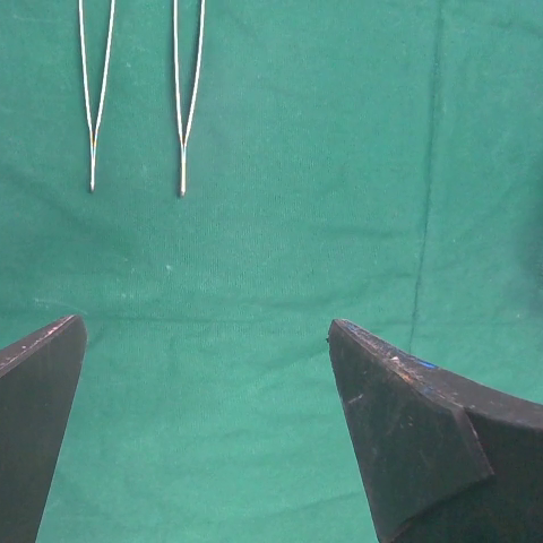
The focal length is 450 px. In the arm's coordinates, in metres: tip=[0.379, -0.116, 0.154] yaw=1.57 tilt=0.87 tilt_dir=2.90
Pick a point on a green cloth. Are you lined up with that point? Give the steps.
Green cloth: at (382, 149)
Where the gripper would land, going straight down: (151, 296)
Offset right in the picture ≈ 0.158 m
Offset up in the picture ≈ 0.098 m
Picture right, in the arm's axes = (cos(yaw), sin(yaw)) = (cos(1.57), sin(1.57)) = (0.001, 1.000)
Picture up, in the arm's axes = (-sin(yaw), cos(yaw)) = (-1.000, 0.001)
Move = offset right × picture right + offset up × picture up = 0.158 × (0.001, 1.000) + 0.098 × (-1.000, 0.001) = (-0.098, 0.158) m
Goal = tip + move = (0.379, -0.116) + (-0.098, 0.158) = (0.281, 0.042) m
Length of the move = √((-0.098)² + 0.158²) = 0.186 m
Lined up (within 0.02 m)? 0.186 ≥ 0.02, so no
